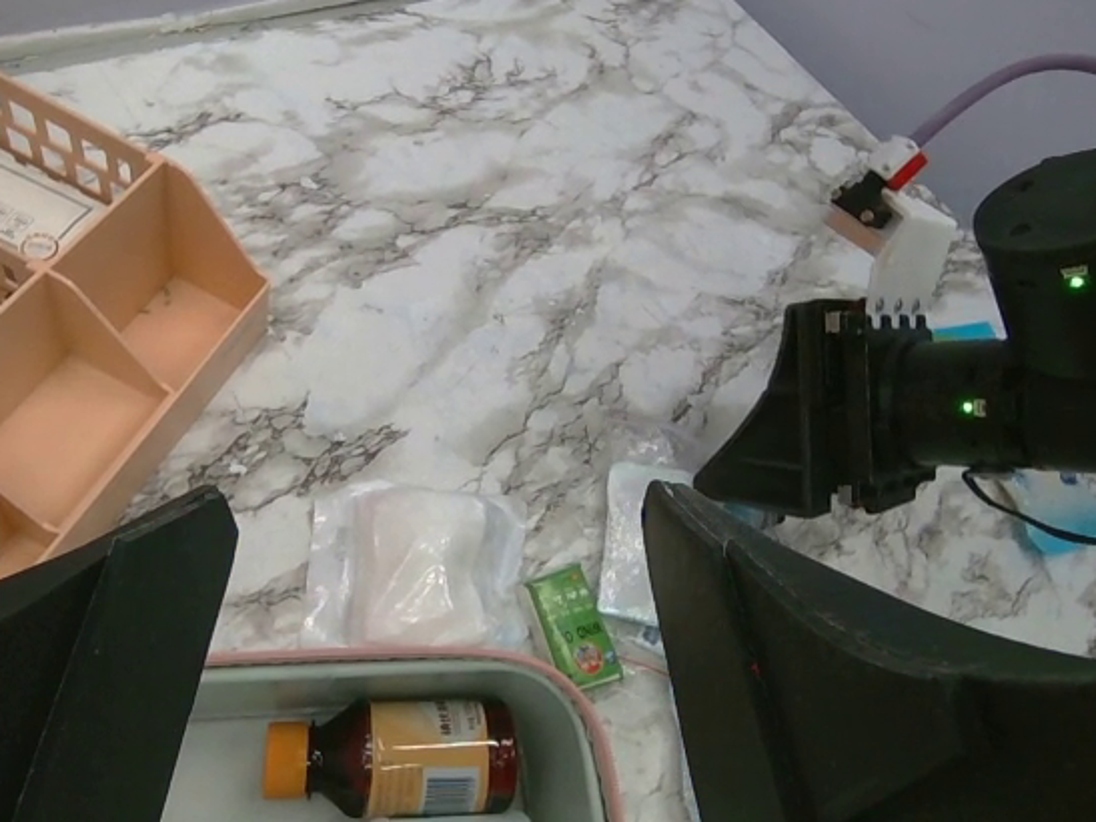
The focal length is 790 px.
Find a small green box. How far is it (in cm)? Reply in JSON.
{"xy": [562, 602], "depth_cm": 38.4}
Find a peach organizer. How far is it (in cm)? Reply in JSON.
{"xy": [87, 357], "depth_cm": 37.0}
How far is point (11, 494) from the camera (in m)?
0.307
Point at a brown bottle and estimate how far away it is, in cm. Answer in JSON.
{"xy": [389, 758], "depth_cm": 30.2}
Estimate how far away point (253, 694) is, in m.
0.297
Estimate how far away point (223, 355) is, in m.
0.395
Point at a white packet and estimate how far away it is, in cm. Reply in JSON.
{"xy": [411, 568], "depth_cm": 36.9}
